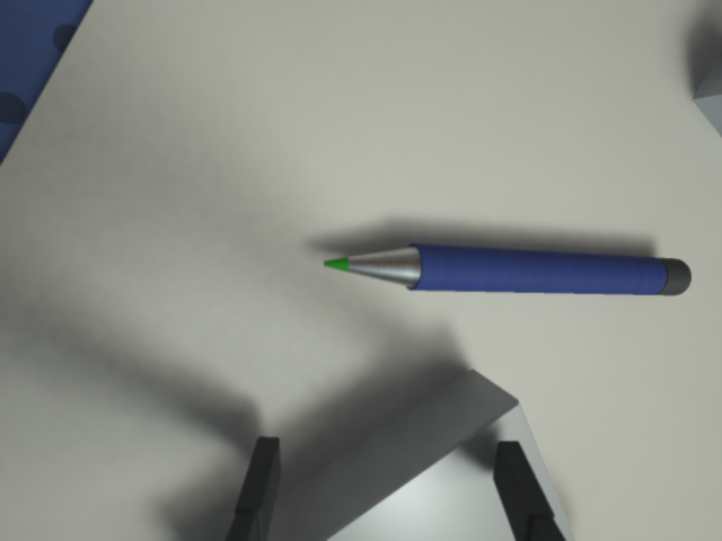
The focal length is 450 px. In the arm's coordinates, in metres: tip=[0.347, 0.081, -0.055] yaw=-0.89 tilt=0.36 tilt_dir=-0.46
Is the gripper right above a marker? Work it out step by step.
Marker: pixel (519, 271)
Spot straight below the gripper: (366, 427)
Gap right in the picture ≈ 0.044 m
Gap up in the picture ≈ 0.053 m
Picture right, in the arm's axes = (cos(yaw), sin(yaw)) = (cos(-0.89), sin(-0.89)) = (0.629, -0.777)
Picture up, in the arm's axes = (-sin(yaw), cos(yaw)) = (0.777, 0.629)
Move = gap right × picture right + gap up × picture up = 0.044 × (0.629, -0.777) + 0.053 × (0.777, 0.629) = (0.069, -0.001) m
Goal = tip + move = (0.347, 0.081) + (0.069, -0.001) = (0.416, 0.080) m
Distance to move = √(0.069² + (-0.001)²) = 0.069 m
Lined up (within 0.02 m)? 0.069 ≥ 0.02, so no
